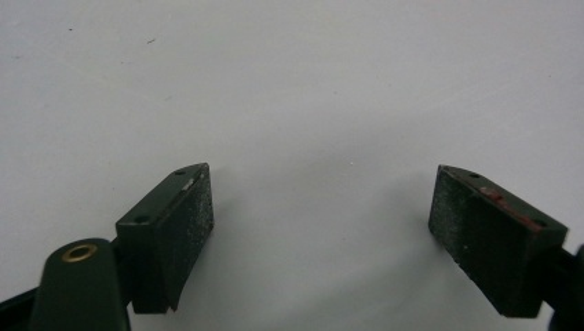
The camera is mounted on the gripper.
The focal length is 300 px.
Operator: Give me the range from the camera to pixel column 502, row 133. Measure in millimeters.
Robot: 124 mm
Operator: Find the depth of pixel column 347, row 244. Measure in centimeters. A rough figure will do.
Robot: 10 cm
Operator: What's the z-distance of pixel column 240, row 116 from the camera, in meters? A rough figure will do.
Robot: 0.13 m
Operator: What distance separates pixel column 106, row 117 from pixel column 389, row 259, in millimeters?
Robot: 128 mm
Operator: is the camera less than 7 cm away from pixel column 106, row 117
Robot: no
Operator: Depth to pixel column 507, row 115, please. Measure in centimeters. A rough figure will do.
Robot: 13 cm
